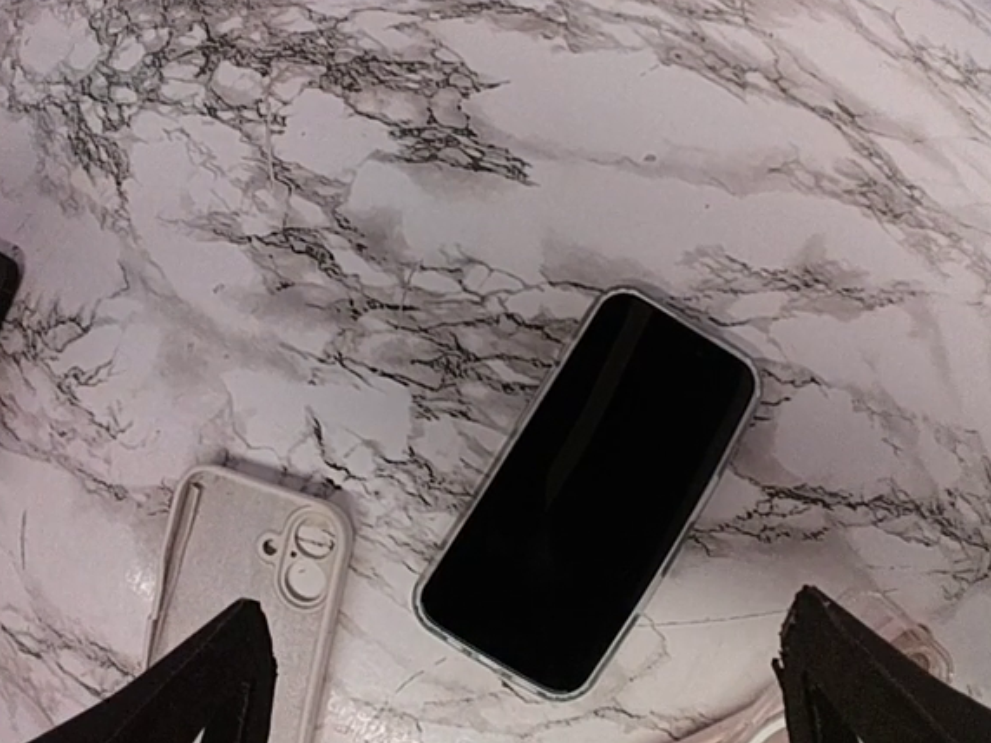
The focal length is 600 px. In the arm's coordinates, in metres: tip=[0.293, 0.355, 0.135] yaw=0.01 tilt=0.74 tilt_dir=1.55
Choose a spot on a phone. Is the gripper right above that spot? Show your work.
Phone: pixel (542, 580)
Where the gripper would land: (517, 573)
Error right in the image ≈ 0.009 m
Error up in the image ≈ -0.003 m
Image right, in the arm's axes = (cos(yaw), sin(yaw)) = (cos(0.01), sin(0.01)) = (1.000, 0.010)
Image up, in the arm's axes = (-sin(yaw), cos(yaw)) = (-0.010, 1.000)
Move = error right × image right + error up × image up = 0.009 × (1.000, 0.010) + (-0.003) × (-0.010, 1.000) = (0.009, -0.003) m
Target = tip + move = (0.293, 0.355) + (0.009, -0.003) = (0.302, 0.352) m
Distance to move = √(0.009² + (-0.003)²) = 0.009 m
Lined up (within 0.02 m)? 0.009 < 0.02, so yes
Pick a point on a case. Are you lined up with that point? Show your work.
Case: pixel (504, 670)
Where the gripper would land: (517, 573)
Error right in the image ≈ -0.005 m
Error up in the image ≈ -0.037 m
Image right, in the arm's axes = (cos(yaw), sin(yaw)) = (cos(0.01), sin(0.01)) = (1.000, 0.010)
Image up, in the arm's axes = (-sin(yaw), cos(yaw)) = (-0.010, 1.000)
Move = error right × image right + error up × image up = -0.005 × (1.000, 0.010) + (-0.037) × (-0.010, 1.000) = (-0.005, -0.037) m
Target = tip + move = (0.293, 0.355) + (-0.005, -0.037) = (0.288, 0.318) m
Distance to move = √((-0.005)² + (-0.037)²) = 0.037 m
Lined up (within 0.02 m)? 0.037 ≥ 0.02, so no
